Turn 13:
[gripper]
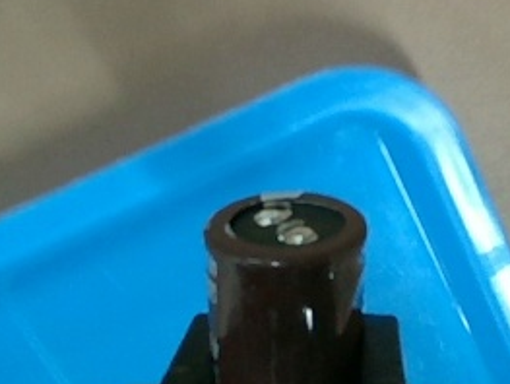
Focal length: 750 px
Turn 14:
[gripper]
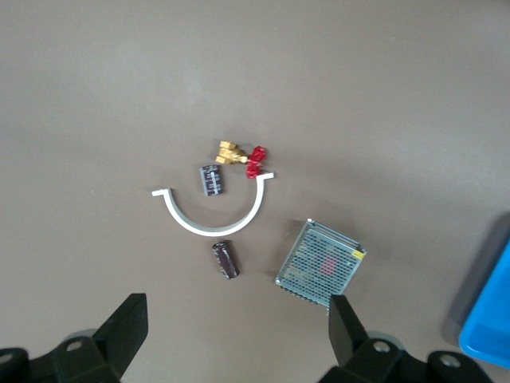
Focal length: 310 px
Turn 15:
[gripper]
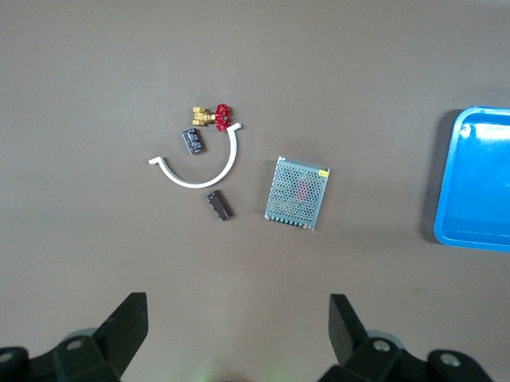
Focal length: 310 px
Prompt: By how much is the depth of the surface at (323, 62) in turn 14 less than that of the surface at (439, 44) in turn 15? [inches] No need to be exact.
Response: 4 in

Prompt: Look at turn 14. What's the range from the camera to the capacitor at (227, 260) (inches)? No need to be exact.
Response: 21 in

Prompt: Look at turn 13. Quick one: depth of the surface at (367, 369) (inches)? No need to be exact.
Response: 6 in

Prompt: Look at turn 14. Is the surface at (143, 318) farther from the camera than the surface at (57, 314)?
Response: no

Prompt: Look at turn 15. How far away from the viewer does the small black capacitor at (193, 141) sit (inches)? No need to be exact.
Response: 24 in

